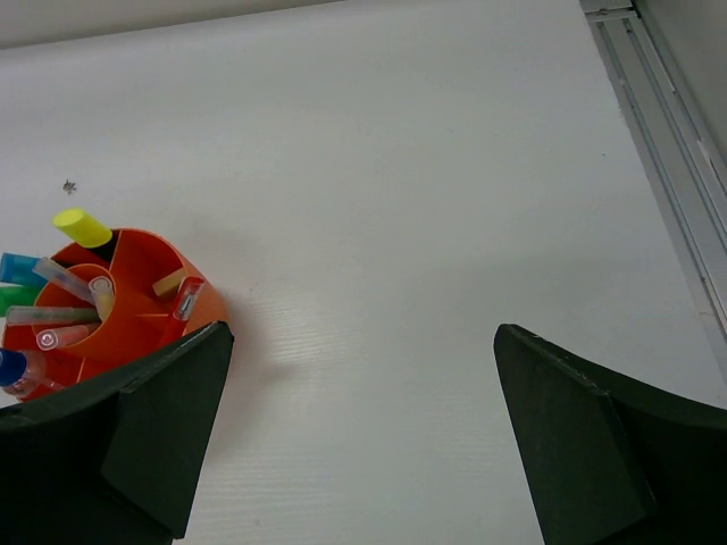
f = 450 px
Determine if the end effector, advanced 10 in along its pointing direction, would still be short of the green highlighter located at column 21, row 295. No
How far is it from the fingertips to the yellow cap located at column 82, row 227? 26.6 cm, roughly.
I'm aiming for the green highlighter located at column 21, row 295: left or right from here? I'm going with left.
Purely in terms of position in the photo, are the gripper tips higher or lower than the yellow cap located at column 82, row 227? The gripper tips are lower in the photo.
